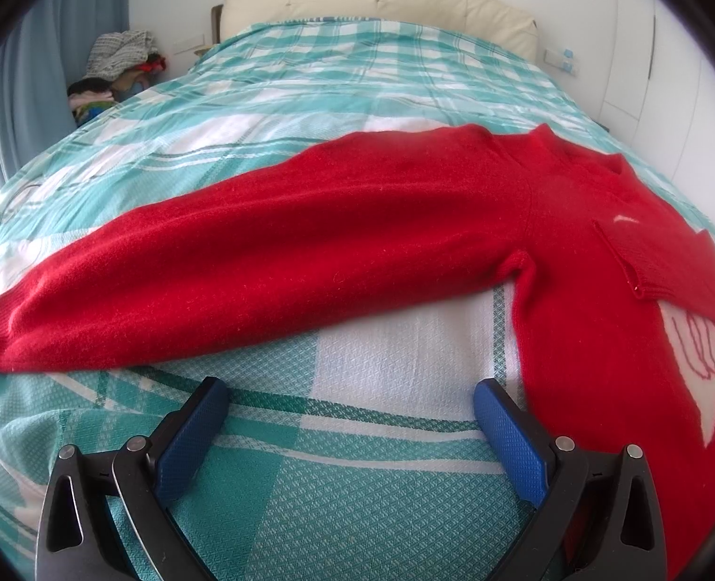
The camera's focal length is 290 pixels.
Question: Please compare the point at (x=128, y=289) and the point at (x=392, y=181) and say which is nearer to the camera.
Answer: point at (x=128, y=289)

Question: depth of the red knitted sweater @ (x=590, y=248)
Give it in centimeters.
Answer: 12.8

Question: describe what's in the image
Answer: A red long-sleeved sweater is spread out on a bed with a teal and white plaid cover, with two blue-padded gripper fingers in the foreground and a pile of clothes in the back left.

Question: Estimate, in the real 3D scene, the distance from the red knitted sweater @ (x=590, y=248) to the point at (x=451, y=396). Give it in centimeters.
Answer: 12.6

